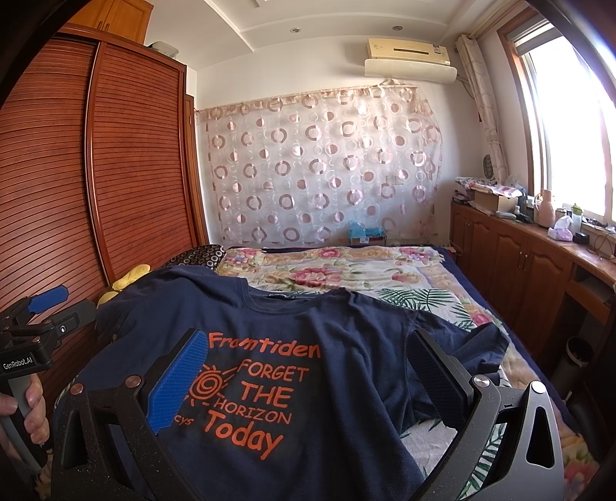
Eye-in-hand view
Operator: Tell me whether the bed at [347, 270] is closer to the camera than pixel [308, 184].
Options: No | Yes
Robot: Yes
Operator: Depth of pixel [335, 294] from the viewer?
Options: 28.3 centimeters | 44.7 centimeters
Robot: 44.7 centimeters
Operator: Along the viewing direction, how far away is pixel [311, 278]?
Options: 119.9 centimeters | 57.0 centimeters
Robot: 119.9 centimeters
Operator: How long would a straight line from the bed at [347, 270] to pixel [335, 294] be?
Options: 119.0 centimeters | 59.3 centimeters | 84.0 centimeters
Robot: 84.0 centimeters
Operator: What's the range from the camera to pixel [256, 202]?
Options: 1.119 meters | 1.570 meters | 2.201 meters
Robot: 2.201 meters
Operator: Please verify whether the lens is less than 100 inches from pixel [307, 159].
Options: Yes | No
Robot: Yes
